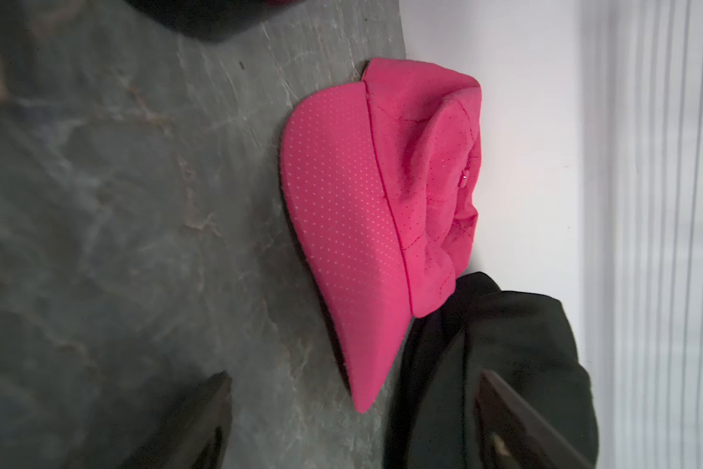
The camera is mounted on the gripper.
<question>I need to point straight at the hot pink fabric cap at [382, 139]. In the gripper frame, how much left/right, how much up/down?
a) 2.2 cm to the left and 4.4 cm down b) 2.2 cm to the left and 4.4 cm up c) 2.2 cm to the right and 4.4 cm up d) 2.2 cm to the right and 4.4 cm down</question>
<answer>c</answer>
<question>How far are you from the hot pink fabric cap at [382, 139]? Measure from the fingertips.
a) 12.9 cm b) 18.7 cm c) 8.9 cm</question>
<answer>a</answer>
